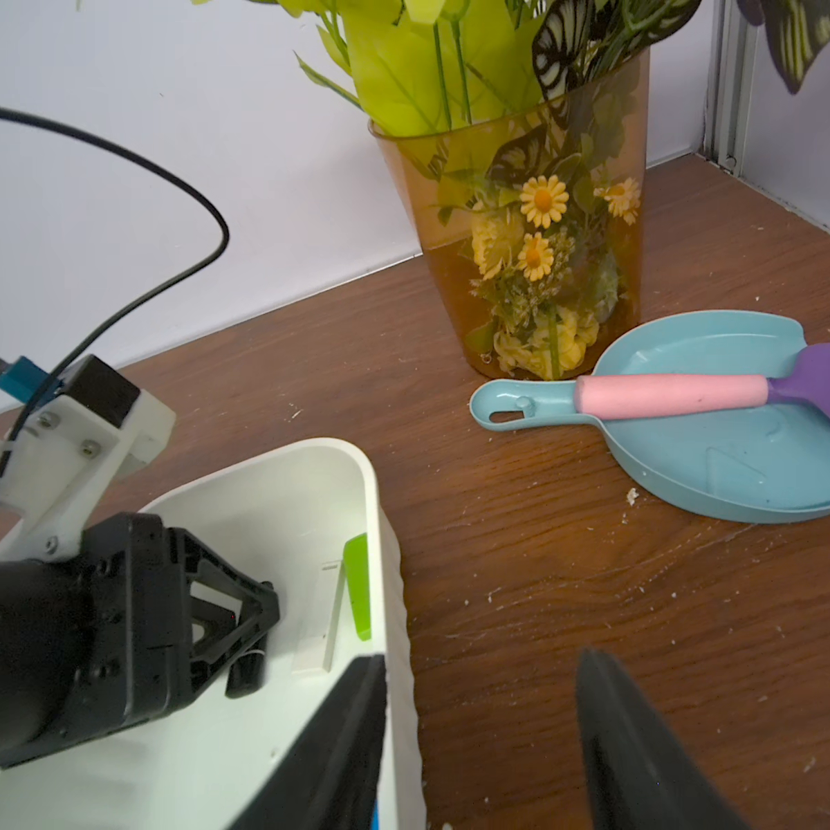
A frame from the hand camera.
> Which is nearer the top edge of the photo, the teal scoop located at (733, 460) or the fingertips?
the teal scoop located at (733, 460)
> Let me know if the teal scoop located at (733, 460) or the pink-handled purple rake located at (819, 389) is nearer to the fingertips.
the teal scoop
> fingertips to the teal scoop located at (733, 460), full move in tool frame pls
right 14.7 cm, down 4.6 cm, forward 15.8 cm
